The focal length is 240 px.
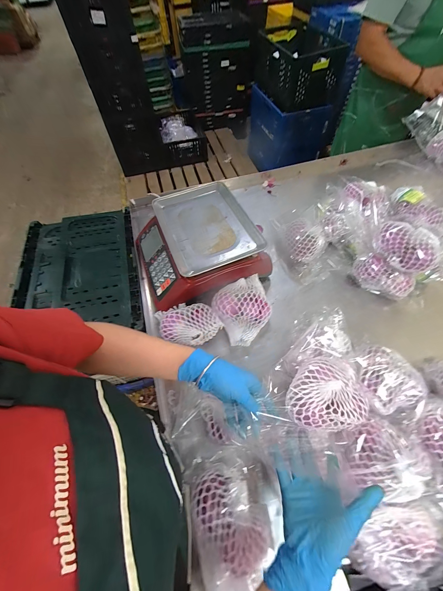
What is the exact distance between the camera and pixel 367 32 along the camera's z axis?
0.93 metres

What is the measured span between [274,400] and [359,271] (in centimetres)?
45.2

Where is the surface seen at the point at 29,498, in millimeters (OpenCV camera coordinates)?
(-141, 148, 181)

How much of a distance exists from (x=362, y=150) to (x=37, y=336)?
4.075ft

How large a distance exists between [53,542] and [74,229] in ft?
3.45

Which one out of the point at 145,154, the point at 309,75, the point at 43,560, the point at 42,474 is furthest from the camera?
the point at 145,154

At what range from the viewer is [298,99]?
5.366 ft

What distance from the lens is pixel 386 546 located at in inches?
14.63

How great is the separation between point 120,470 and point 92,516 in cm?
3.8

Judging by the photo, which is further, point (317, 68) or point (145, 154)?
point (145, 154)

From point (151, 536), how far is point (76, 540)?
7.2 cm

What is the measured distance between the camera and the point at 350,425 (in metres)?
0.44

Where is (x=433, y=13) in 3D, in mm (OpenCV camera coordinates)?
(755, -1002, 849)

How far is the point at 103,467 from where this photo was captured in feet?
0.76

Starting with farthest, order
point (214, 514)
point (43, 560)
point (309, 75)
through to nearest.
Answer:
point (309, 75) > point (214, 514) > point (43, 560)

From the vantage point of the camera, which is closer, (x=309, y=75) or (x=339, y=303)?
(x=339, y=303)

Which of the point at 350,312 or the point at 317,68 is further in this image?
the point at 317,68

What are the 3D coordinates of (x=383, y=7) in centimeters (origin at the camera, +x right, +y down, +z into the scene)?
(58.4, -104.2, 86.3)

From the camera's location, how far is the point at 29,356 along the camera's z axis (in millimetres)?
240

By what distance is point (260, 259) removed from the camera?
2.111 ft

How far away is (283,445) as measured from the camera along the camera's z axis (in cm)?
44.9

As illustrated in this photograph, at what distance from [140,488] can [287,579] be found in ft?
0.69

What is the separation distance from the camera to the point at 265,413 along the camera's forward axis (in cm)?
40.8
